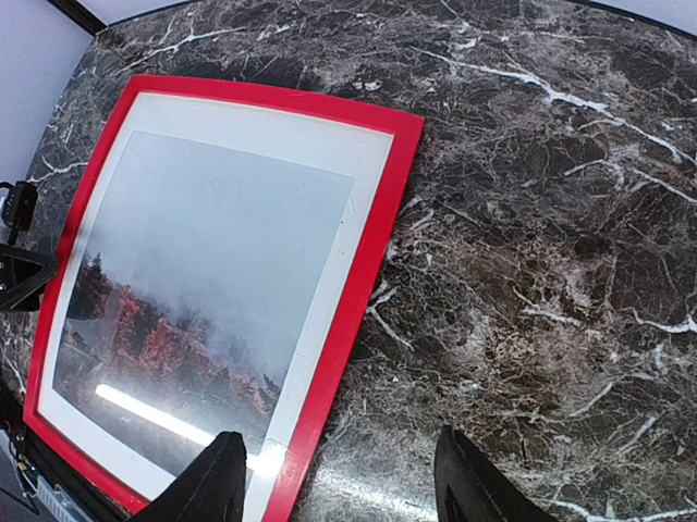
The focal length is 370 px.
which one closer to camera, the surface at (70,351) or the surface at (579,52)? The surface at (579,52), I think.
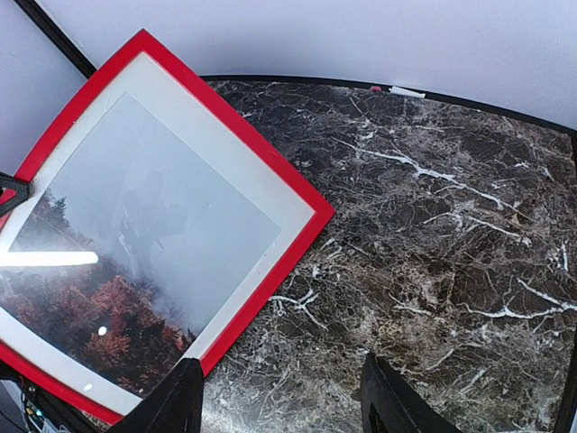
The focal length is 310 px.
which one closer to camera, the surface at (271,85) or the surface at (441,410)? The surface at (441,410), I think.
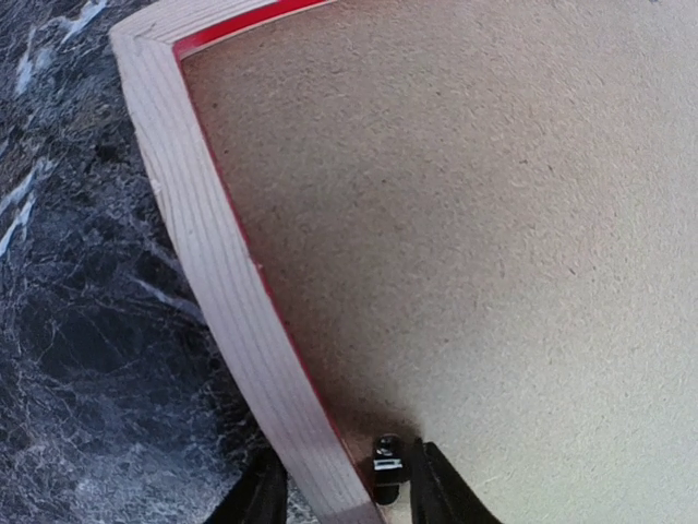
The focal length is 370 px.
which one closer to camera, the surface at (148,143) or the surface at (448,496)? The surface at (448,496), I think.
